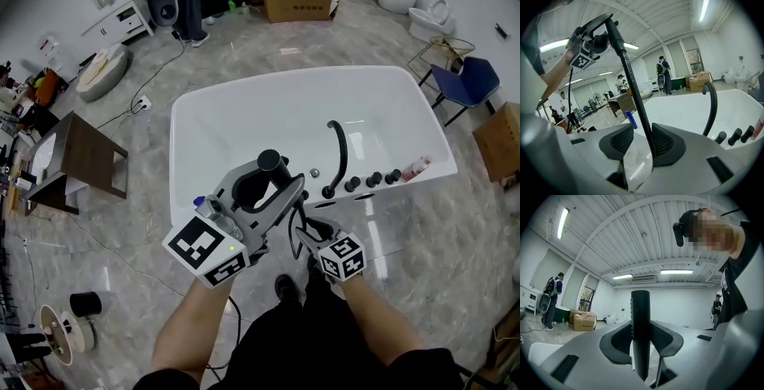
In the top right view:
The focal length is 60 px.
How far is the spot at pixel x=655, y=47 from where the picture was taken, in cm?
277.4 centimeters
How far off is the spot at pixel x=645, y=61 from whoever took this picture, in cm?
353.5 centimeters
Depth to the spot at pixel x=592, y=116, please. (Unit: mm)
2852 millimeters
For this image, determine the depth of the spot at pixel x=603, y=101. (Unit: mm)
4713 millimeters
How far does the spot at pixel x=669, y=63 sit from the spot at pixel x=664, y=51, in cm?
77.5 centimeters
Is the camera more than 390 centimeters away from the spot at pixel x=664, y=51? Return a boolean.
false
